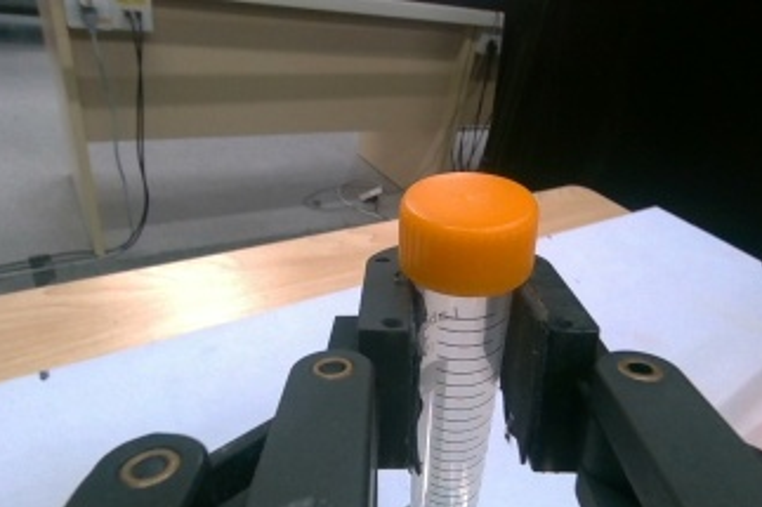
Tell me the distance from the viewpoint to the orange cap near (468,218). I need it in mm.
85mm.
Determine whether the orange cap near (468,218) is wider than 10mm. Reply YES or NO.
YES.
